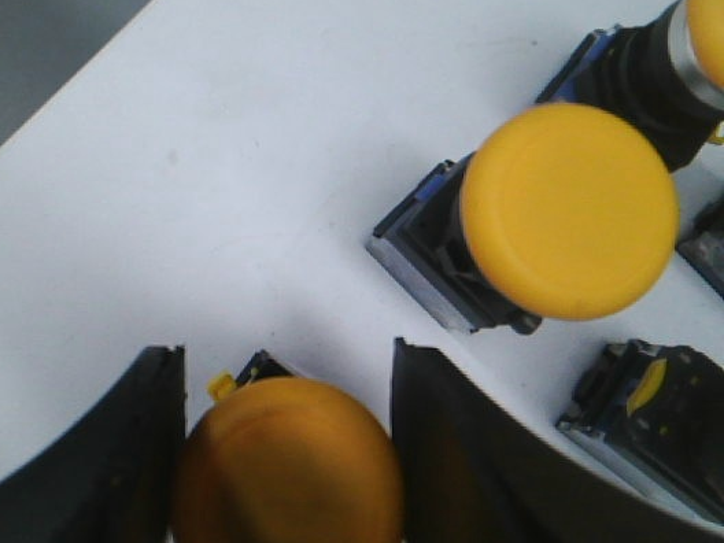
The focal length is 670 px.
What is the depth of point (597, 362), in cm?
19.0
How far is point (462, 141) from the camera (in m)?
0.196
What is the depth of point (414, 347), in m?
0.123
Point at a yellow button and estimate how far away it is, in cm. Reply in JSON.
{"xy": [569, 200], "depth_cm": 11.6}
